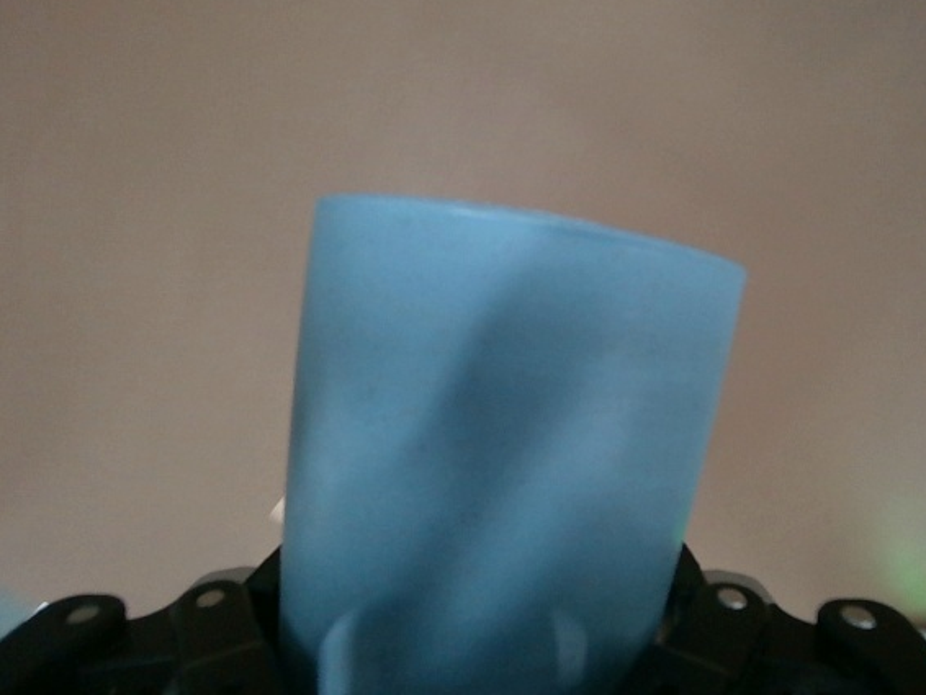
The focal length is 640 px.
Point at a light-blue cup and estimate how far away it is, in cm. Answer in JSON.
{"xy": [507, 388], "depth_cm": 9.0}
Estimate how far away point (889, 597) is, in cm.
60.0
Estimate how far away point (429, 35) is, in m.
0.419
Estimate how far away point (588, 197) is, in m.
0.455
